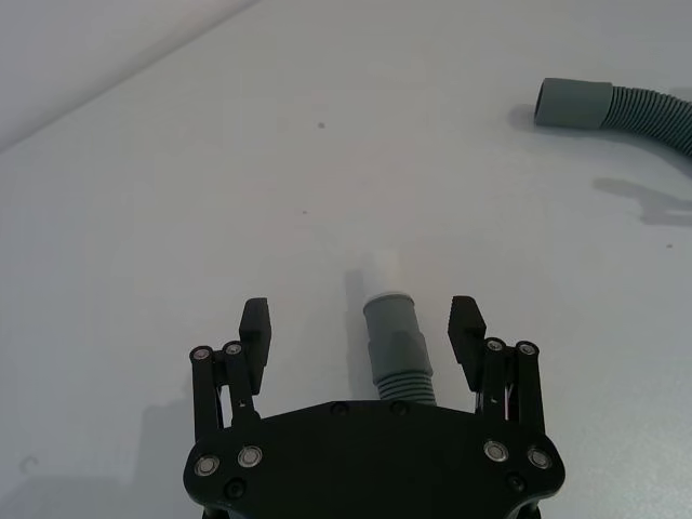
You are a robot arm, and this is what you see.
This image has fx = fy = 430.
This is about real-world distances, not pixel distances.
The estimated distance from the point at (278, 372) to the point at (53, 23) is 12.0 inches.
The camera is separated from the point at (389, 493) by 3.4 inches.
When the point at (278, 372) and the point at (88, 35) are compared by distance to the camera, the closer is the point at (278, 372).
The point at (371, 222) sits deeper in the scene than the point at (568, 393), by 2.4 inches.
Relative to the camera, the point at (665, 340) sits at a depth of 8.9 inches.
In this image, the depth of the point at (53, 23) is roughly 12.1 inches.
